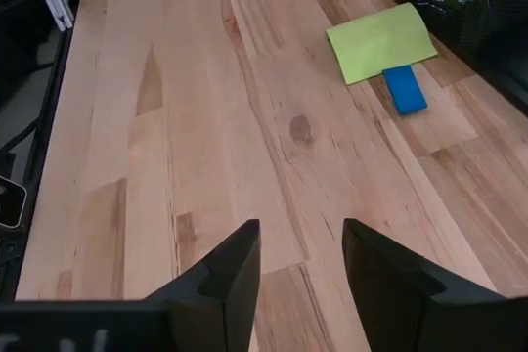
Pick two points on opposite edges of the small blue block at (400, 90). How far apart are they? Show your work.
Actual size ~ 2.1 cm
Edges: (391, 94), (418, 84)
Apparent size = sqrt((418 - 391)**2 + (94 - 84)**2) = 29 px
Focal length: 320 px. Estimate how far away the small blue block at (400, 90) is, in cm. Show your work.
Depth = focal length * actual size / apparent size = 320 * 2.1 / 29 = 23.2 cm
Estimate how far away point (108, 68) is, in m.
0.371
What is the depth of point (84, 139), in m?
0.316
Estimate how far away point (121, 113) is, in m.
0.321
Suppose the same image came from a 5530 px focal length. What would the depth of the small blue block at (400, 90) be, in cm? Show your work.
Depth = focal length * actual size / apparent size = 5530 * 2.1 / 29 = 400.4 cm
